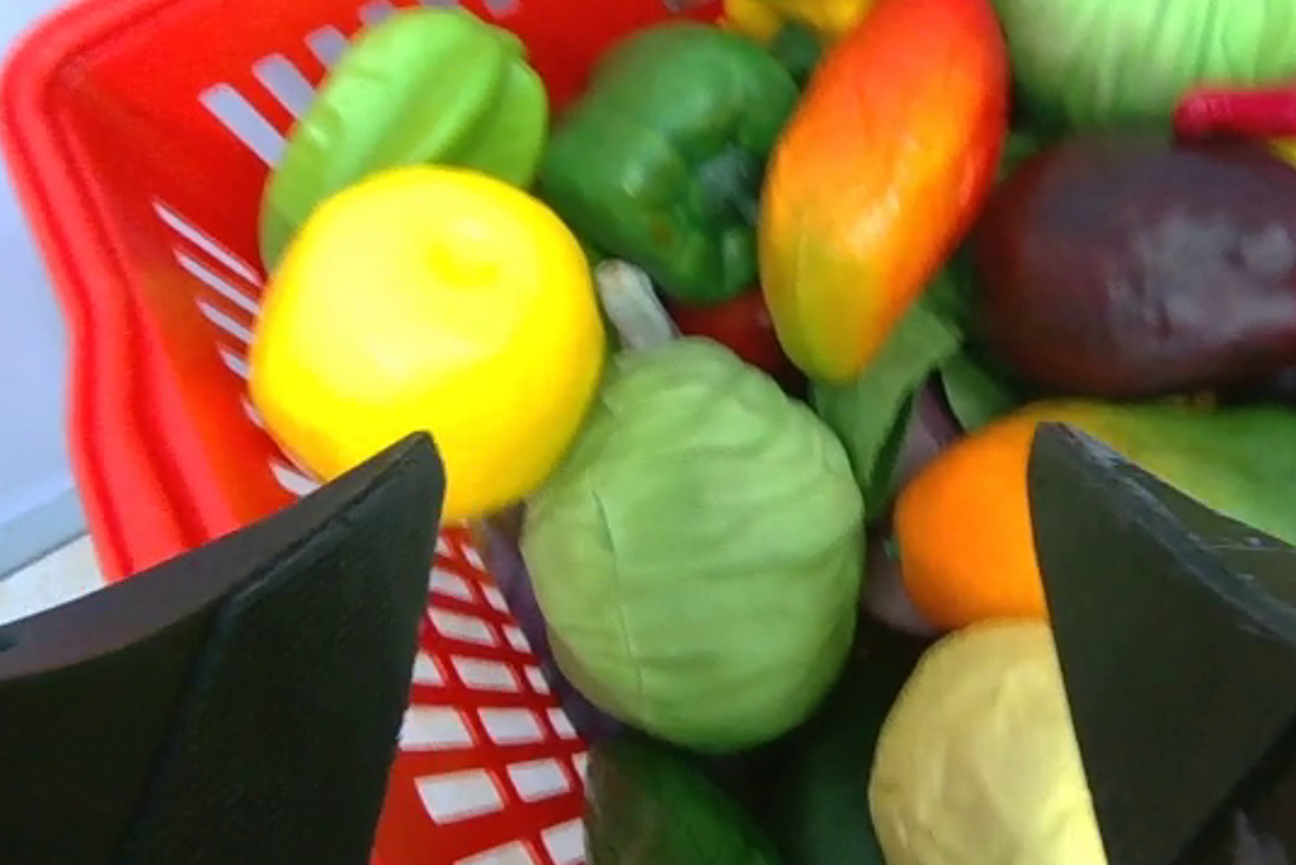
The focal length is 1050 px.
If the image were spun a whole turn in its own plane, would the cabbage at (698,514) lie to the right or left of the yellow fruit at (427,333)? right
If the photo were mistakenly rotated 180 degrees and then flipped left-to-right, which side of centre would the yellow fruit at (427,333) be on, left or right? left
